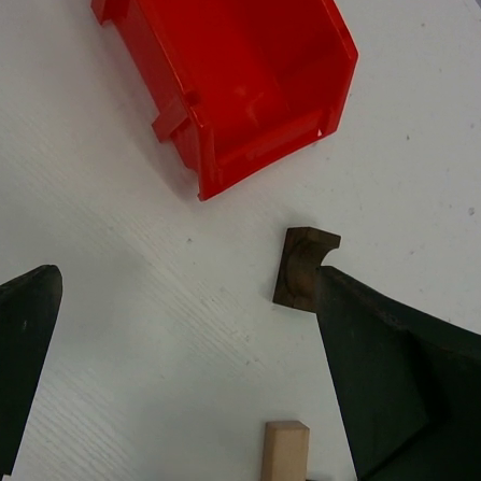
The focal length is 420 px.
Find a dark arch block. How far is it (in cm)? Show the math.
Pixel: (298, 268)
Endpoints: (295, 307), (315, 228)
Size in the image = √((315 - 295)² + (307 - 228)²) = 81 px
Physical size ≈ 6.0 cm
Distance = focal length × physical size / size in the image = 420 × 6.0 / 81 = 31.1 cm
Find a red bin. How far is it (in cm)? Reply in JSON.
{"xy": [226, 61], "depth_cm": 31.6}
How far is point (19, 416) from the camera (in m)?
0.118
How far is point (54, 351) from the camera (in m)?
0.266
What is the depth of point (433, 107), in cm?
38.6
